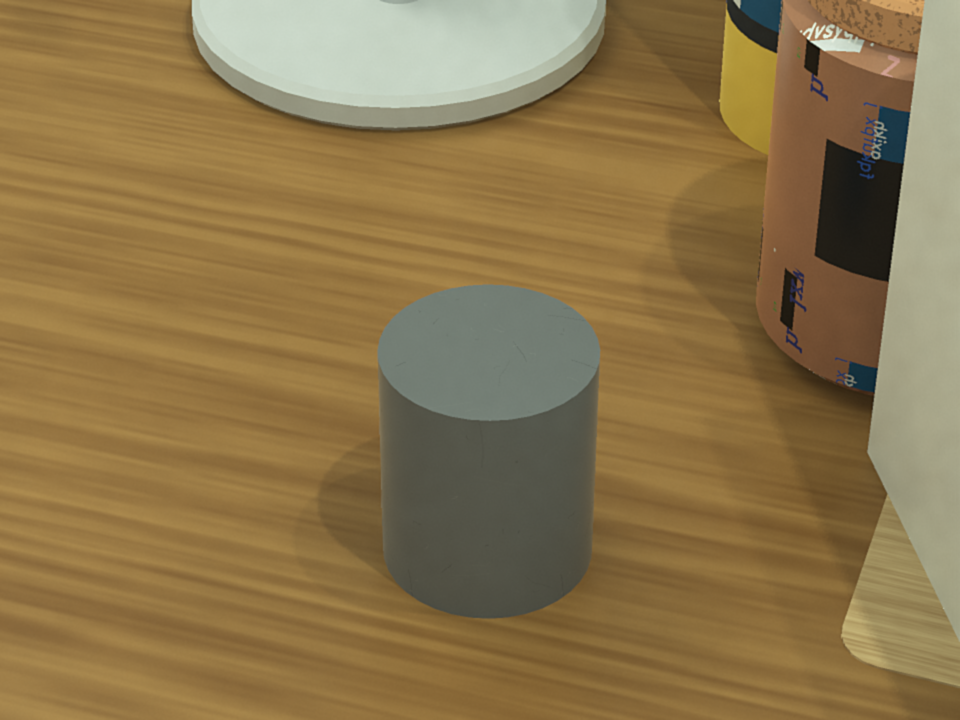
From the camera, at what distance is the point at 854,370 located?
2.442 ft

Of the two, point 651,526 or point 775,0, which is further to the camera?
point 775,0

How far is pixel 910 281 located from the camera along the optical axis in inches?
26.71

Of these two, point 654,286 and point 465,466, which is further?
point 654,286

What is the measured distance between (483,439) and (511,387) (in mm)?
16

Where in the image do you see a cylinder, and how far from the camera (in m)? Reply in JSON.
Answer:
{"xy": [488, 449], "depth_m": 0.643}

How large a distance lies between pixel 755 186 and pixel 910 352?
17.0 cm

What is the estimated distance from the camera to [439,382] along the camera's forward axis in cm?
65.0

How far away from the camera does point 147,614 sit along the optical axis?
2.233 ft

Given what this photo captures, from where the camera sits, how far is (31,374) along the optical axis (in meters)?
0.763

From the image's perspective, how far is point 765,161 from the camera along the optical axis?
856 mm

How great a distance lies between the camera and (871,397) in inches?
29.74

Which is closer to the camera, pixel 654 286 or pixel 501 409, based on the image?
pixel 501 409

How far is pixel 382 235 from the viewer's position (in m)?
0.821

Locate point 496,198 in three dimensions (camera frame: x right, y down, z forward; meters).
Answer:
(0.005, -0.053, 0.838)

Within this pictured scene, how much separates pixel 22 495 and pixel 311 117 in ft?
0.681

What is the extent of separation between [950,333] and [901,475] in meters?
0.066

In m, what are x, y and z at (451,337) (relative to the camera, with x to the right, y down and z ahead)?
(-0.007, -0.006, 0.665)
